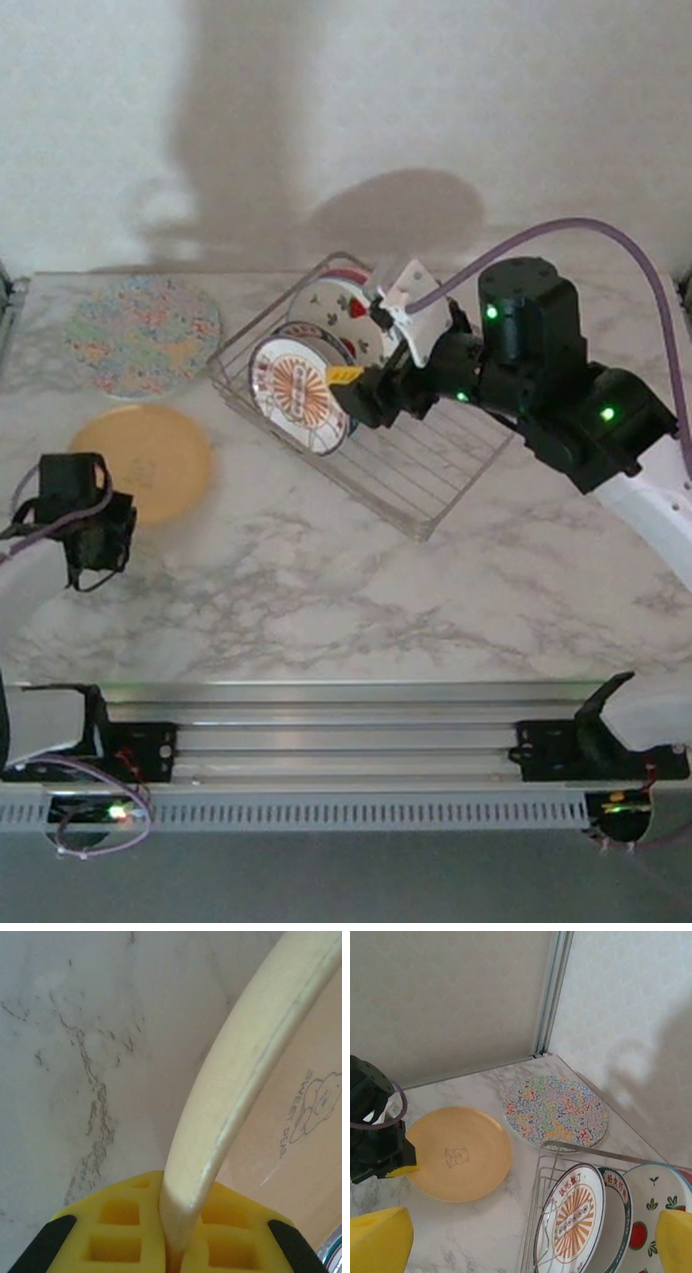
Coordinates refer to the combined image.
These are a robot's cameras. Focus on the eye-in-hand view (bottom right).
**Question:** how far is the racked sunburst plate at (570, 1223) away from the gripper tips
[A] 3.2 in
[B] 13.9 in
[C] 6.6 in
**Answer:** B

